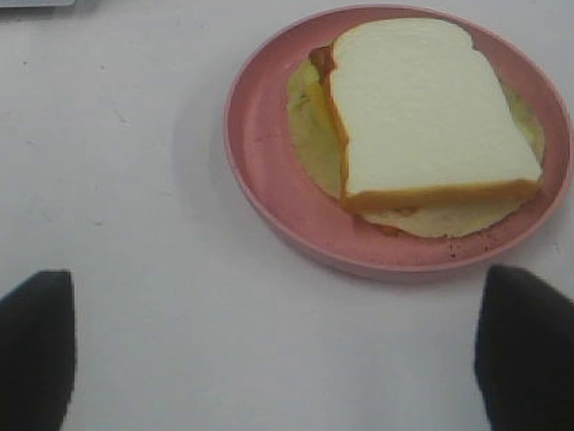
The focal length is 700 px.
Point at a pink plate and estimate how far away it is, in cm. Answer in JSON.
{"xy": [272, 178], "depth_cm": 43.0}
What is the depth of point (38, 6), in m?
0.51
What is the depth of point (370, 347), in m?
0.37
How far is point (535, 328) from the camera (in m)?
0.10
